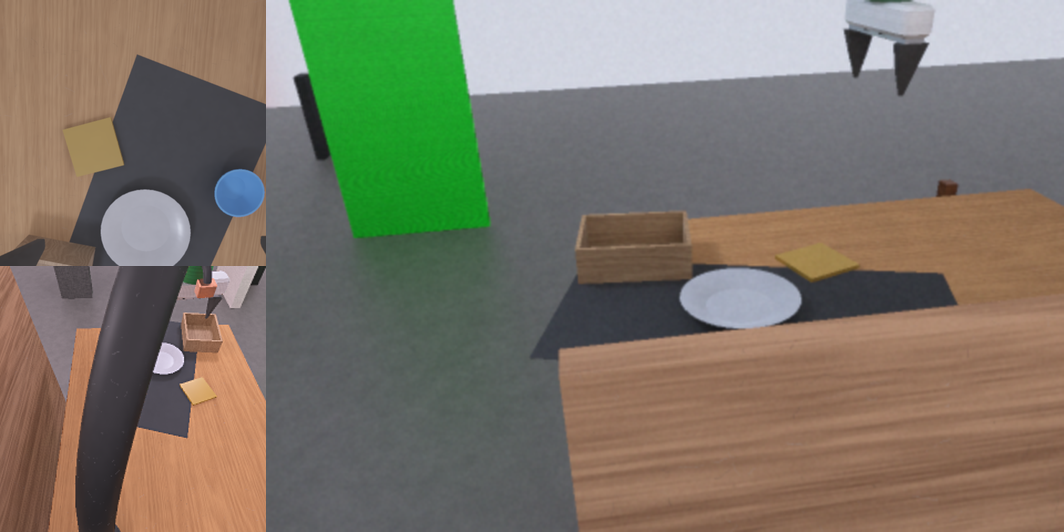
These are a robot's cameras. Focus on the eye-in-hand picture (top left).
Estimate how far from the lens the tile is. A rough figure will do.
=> 387 mm
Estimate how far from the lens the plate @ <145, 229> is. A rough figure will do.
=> 404 mm
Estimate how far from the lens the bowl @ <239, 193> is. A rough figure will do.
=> 393 mm
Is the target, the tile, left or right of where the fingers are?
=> left
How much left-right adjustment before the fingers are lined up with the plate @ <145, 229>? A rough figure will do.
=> 9 mm left
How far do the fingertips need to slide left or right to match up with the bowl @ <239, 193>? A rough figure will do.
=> 165 mm right
